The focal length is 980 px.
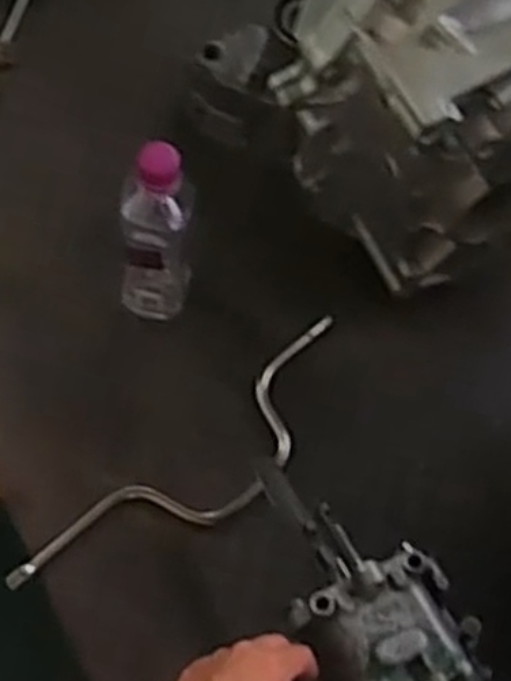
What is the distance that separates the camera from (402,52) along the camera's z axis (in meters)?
0.700

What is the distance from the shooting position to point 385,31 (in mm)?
703

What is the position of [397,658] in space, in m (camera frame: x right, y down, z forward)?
(0.088, 0.198, 0.595)

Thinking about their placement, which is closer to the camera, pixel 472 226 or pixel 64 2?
pixel 472 226

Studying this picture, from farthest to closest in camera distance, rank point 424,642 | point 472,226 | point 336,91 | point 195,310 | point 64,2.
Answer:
point 64,2 → point 195,310 → point 472,226 → point 336,91 → point 424,642

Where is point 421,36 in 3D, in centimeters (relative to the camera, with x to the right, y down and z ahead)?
(10.9, -20.0, 69.5)

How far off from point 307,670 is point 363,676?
1.40 inches

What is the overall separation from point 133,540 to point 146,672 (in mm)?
110

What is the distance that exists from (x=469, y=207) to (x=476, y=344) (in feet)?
0.582

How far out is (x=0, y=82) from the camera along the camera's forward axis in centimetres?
101.5

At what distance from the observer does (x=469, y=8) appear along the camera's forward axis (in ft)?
2.259

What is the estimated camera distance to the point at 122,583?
79.2 cm

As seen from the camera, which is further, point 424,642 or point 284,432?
point 284,432

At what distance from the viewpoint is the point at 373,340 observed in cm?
92.2

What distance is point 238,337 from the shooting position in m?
0.905

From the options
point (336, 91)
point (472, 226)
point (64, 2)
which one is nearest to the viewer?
point (336, 91)

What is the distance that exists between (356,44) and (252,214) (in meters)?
0.277

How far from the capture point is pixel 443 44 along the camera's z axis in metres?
0.689

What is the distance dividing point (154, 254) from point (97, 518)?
8.87 inches

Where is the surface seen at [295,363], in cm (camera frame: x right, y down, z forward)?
(3.5, 2.3, 89.7)

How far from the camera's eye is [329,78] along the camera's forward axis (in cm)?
73.2

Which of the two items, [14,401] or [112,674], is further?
[14,401]
